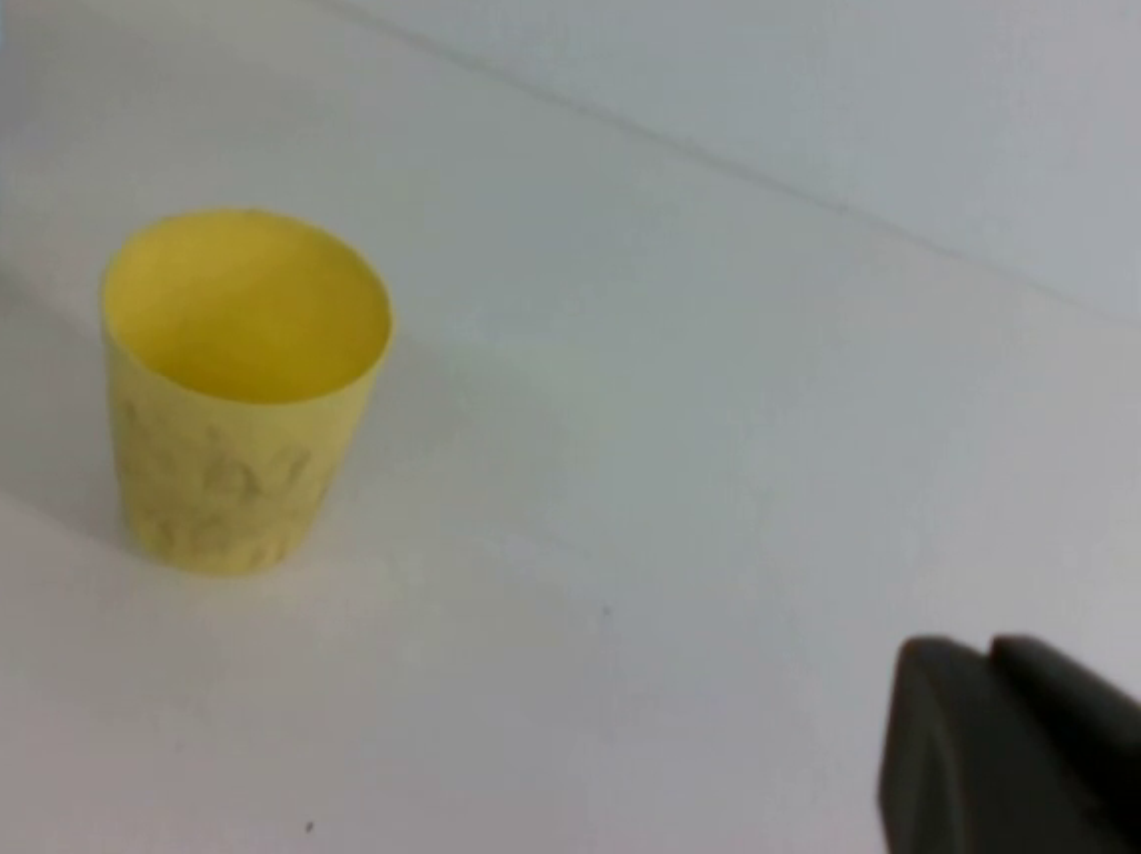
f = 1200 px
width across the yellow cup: 6.5 cm
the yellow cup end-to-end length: 10.4 cm
